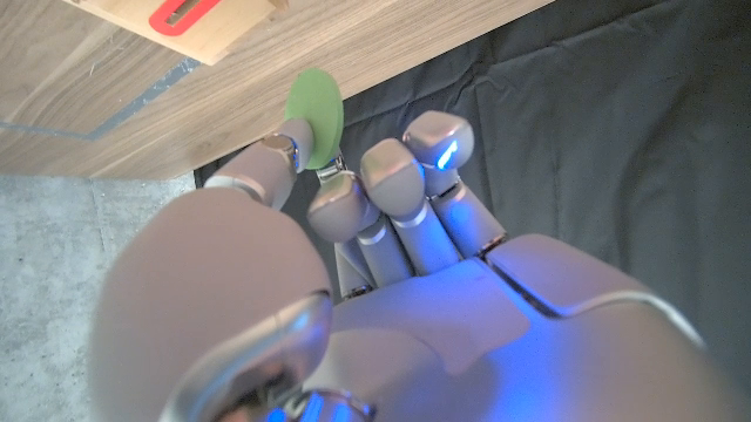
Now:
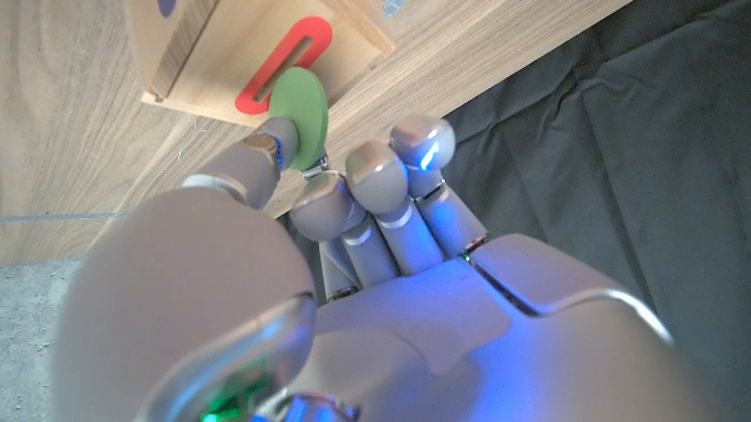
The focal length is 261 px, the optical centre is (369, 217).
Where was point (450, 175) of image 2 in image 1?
[373, 140]
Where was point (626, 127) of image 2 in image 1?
[500, 119]
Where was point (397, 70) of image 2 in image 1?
[322, 32]
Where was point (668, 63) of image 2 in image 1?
[531, 75]
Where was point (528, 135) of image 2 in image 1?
hidden
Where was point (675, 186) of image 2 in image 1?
[524, 169]
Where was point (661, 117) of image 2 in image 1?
[522, 116]
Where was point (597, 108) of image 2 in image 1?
[484, 101]
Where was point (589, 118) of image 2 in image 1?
[478, 108]
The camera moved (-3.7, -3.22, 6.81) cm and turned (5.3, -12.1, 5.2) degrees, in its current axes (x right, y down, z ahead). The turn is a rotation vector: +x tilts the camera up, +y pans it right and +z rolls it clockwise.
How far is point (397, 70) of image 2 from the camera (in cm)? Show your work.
Match in image 1: (322, 32)
Lens distortion: small, but non-square pixels can throw off triangulation
Depth ≈ 30.5 cm
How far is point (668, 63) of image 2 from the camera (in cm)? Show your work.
Match in image 1: (531, 75)
Lens distortion: small, but non-square pixels can throw off triangulation
Depth ≈ 34.1 cm
